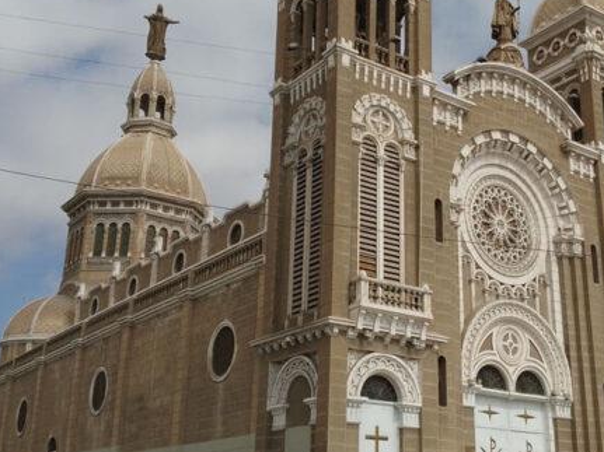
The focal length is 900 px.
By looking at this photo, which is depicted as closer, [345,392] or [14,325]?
[345,392]

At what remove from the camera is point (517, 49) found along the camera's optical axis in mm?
34115

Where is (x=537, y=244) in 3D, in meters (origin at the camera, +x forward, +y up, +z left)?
(30.54, -0.64, -8.17)

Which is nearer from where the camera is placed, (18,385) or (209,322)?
(209,322)

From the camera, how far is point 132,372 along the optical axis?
35.3 meters

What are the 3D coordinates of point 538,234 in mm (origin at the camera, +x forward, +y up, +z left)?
(30752, -299, -8284)

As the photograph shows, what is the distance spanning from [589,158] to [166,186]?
29785mm

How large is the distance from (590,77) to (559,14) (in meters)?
3.53

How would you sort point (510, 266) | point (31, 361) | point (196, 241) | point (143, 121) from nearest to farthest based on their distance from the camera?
point (510, 266), point (196, 241), point (31, 361), point (143, 121)

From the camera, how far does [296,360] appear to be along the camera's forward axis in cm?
2502

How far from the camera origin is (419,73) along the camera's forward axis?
28297 millimetres

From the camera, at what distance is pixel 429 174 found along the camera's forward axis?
2740 cm

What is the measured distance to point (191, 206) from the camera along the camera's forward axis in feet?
183

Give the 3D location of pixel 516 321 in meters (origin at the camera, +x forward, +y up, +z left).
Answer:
(28.67, -3.10, -6.96)

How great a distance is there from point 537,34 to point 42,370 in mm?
28825

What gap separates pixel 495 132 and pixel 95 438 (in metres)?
20.2

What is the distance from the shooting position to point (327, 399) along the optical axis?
23164 millimetres

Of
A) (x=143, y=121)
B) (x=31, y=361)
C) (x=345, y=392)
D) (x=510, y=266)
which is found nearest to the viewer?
(x=345, y=392)

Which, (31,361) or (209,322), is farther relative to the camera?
(31,361)

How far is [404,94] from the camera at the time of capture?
2779 cm

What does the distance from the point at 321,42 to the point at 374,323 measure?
30.7 feet

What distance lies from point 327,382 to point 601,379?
434 inches

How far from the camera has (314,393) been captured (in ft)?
78.3
